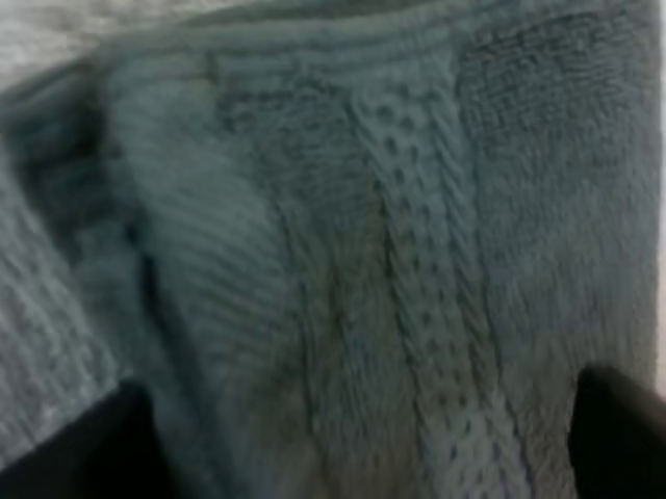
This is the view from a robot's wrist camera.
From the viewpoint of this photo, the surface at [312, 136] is 0.10 m away.
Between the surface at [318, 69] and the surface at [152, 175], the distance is 0.03 m.
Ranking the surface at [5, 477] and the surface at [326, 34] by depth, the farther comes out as the surface at [326, 34].
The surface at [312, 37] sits 0.10 m from the camera.
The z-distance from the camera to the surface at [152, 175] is 0.09 m.
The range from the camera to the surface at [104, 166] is 0.09 m.
